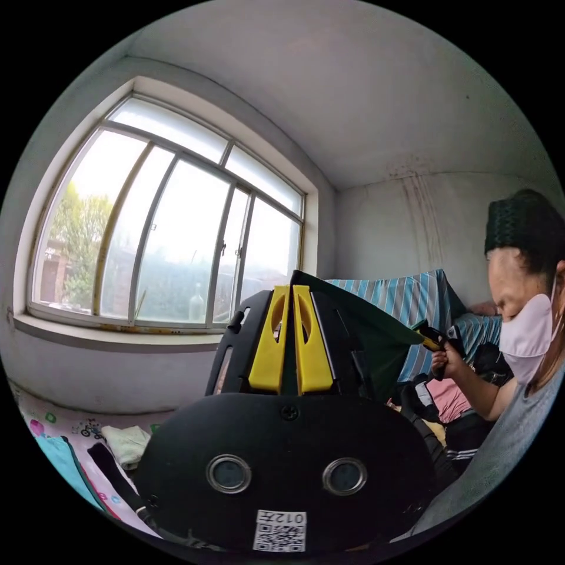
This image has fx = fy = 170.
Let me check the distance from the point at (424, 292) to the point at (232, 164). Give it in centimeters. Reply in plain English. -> The Euclidean distance from the point at (424, 292) to the point at (232, 164) measures 252.1 centimeters.
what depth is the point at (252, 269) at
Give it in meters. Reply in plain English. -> The estimated depth of the point at (252, 269) from the camera is 1.851 meters.
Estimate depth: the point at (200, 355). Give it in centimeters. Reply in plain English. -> The range from the camera to the point at (200, 355) is 104.0 centimeters.
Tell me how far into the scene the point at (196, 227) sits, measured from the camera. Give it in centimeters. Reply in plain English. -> In camera coordinates, the point at (196, 227) has a depth of 131.1 centimeters.
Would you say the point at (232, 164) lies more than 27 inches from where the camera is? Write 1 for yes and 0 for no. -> 1
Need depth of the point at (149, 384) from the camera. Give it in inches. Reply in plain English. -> The depth of the point at (149, 384) is 29.3 inches.
